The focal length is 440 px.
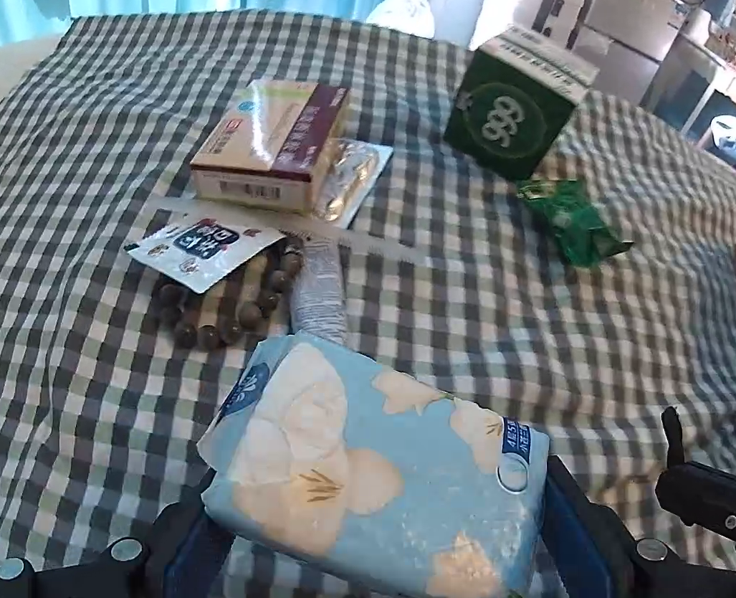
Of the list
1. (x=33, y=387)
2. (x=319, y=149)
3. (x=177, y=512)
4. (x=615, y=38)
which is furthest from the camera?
(x=615, y=38)

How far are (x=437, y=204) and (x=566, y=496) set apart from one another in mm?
225

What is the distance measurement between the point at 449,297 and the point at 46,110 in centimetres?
36.6

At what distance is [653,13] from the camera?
3.812 ft

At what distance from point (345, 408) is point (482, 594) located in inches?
1.97

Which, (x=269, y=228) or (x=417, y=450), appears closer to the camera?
(x=417, y=450)

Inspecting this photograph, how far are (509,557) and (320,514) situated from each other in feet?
0.135

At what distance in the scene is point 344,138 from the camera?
1.018ft

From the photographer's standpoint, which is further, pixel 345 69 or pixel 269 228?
pixel 345 69

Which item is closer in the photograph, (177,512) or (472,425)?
(177,512)

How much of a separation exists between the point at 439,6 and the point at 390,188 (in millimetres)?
1862

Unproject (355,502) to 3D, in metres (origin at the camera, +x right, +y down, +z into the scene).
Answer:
(-0.003, 0.040, 0.081)

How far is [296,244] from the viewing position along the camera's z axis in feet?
0.775

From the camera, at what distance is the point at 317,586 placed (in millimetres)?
141

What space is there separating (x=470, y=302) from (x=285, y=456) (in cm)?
18.0

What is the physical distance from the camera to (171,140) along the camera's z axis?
10.84 inches

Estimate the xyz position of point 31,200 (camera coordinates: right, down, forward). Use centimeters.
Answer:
(-23.4, -7.6, 23.8)

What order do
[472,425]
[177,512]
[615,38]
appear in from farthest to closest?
[615,38] > [472,425] > [177,512]

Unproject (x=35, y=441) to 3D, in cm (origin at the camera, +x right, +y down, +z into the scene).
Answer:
(-15.8, 6.1, 15.6)

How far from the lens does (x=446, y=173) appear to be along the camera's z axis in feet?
0.994

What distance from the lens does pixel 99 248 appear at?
21.8 cm

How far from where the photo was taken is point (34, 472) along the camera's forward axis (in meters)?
0.147

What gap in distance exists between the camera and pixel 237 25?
36.0 cm
